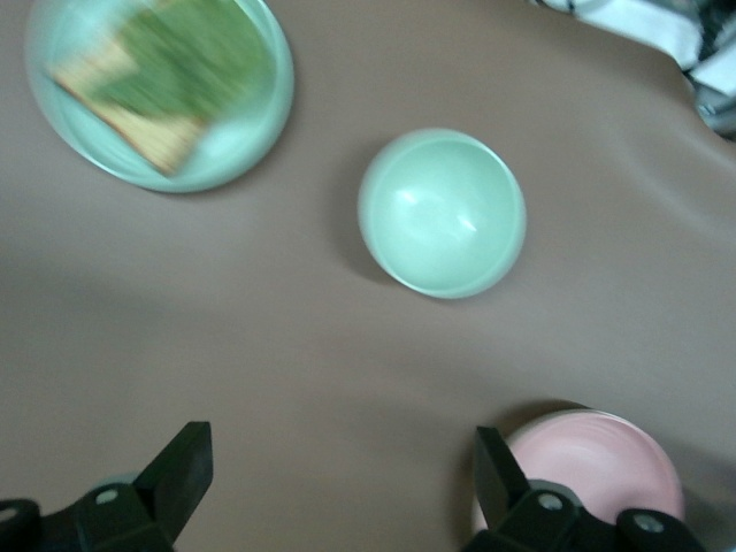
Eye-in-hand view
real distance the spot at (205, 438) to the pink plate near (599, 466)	41.2 cm
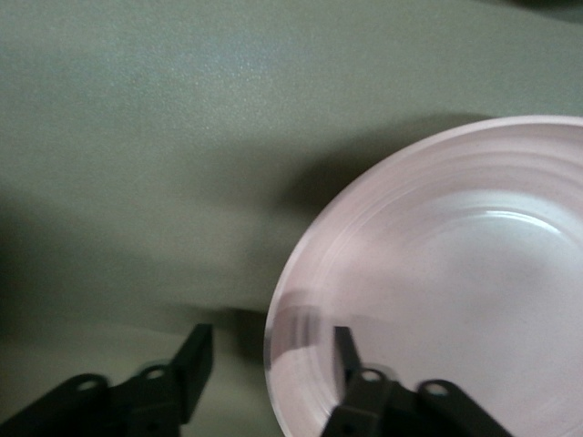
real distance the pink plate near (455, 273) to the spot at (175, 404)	13.0 cm
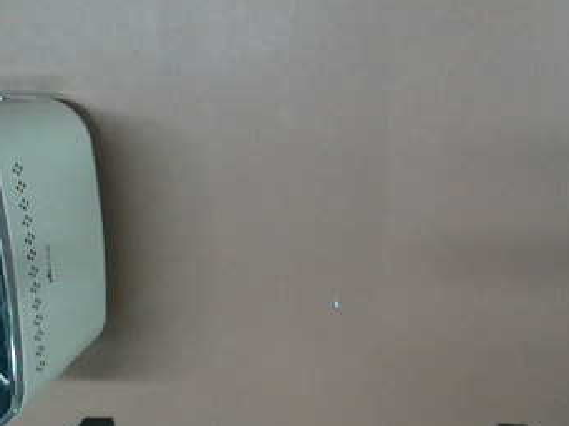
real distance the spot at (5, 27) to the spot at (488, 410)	59.3 cm
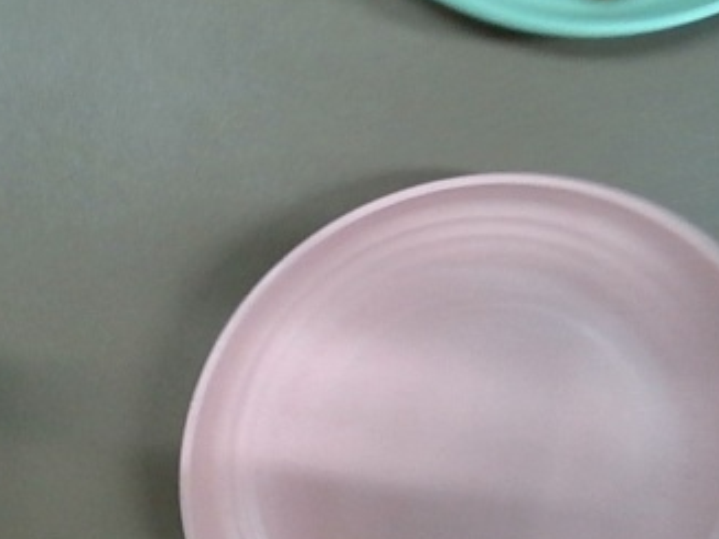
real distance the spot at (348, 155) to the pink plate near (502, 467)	11.8 cm
